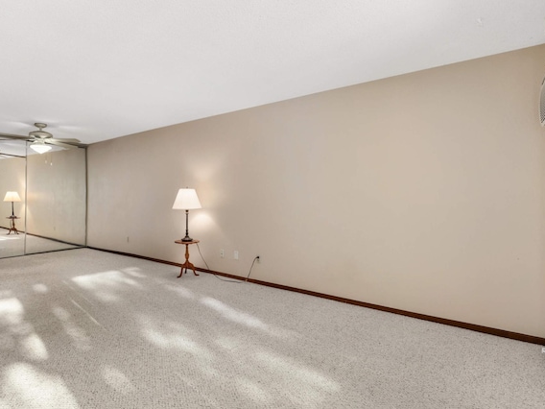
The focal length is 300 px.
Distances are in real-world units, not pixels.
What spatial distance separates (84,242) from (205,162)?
4004 mm

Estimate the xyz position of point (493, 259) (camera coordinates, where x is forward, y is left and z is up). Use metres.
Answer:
(2.53, -1.86, -0.46)

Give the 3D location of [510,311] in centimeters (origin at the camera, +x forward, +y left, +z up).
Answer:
(247, -195, -88)

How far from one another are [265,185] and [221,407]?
2.61 metres

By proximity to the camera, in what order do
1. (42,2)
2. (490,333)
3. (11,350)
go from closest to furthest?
(42,2) < (11,350) < (490,333)

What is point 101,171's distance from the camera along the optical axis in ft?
20.1

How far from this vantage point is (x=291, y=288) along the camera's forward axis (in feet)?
11.9

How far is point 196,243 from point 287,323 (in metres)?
2.25

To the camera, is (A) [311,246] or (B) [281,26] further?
(A) [311,246]

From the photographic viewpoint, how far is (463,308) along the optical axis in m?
2.64

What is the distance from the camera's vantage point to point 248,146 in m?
3.97

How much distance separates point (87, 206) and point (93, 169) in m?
0.84

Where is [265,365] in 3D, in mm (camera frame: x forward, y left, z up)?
(2001, 51, -1088)

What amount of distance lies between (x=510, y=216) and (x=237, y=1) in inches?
104

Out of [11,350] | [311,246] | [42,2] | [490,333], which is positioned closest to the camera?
[42,2]

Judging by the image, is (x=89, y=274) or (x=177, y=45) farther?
(x=89, y=274)

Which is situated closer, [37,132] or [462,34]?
[462,34]

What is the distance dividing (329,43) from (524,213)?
207 cm

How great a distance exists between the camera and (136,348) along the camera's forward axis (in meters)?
2.17

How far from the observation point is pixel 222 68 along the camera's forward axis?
276 centimetres

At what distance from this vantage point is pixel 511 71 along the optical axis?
8.11 feet

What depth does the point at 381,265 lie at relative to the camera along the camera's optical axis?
3.03 m

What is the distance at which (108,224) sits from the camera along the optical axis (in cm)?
596
